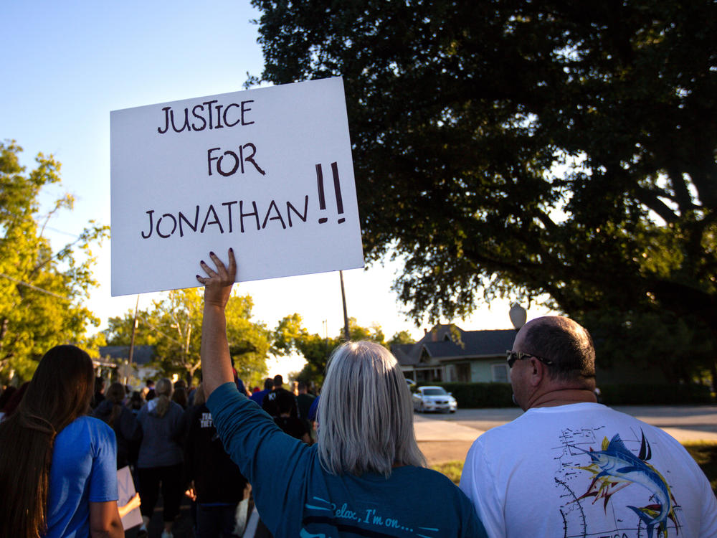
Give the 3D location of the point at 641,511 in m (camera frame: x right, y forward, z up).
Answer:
(0.91, 1.71, -0.78)

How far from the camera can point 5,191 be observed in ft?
65.4

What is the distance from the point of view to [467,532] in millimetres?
1486

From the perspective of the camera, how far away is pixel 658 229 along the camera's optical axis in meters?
12.6

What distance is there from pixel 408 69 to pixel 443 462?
339 inches

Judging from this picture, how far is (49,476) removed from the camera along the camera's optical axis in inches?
83.5

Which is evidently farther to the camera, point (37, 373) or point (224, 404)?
point (37, 373)

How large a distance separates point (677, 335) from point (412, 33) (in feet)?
115

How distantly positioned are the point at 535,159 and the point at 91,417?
383 inches

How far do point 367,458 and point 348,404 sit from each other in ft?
0.55

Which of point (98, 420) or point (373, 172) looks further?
point (373, 172)

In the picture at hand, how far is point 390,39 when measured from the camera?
28.7 feet

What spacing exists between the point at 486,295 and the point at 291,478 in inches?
489

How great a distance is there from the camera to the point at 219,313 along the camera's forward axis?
1.93m

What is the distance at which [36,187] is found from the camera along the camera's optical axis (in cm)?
2083

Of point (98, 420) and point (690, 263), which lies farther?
point (690, 263)

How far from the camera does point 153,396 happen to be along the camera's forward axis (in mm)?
10406

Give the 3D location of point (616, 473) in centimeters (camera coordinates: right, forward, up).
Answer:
(85, 175, -67)

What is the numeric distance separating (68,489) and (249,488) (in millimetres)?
2995

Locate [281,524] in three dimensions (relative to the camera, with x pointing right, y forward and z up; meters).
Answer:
(-0.23, 1.55, -0.75)

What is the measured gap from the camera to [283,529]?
1.54 meters

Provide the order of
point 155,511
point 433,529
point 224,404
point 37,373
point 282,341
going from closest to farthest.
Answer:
point 433,529
point 224,404
point 37,373
point 155,511
point 282,341

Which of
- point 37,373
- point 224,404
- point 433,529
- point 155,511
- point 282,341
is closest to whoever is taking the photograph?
point 433,529
